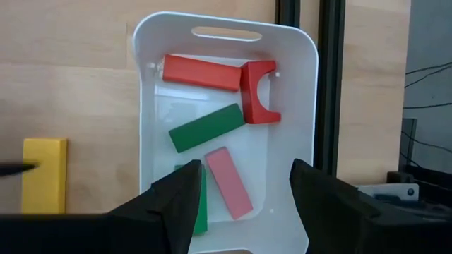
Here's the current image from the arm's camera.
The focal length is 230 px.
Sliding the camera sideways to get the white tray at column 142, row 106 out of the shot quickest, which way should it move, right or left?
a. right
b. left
a.
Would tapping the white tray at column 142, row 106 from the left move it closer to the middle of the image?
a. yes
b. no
a.
